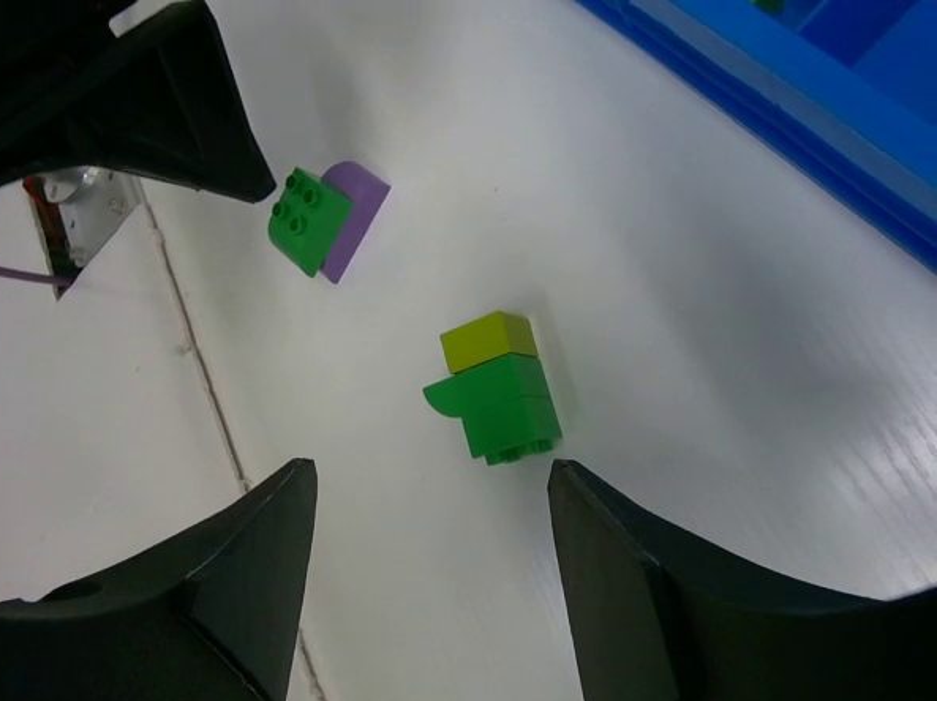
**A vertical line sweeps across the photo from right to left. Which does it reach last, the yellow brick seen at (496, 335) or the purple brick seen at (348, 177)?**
The purple brick.

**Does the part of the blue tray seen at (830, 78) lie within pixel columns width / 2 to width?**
Yes.

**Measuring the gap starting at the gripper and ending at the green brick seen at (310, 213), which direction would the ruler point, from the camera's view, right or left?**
Left.

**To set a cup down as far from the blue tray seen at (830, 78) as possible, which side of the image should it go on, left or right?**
Left.

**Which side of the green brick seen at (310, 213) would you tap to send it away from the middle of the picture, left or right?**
Right.

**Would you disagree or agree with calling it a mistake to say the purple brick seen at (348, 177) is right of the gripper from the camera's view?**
Agree.

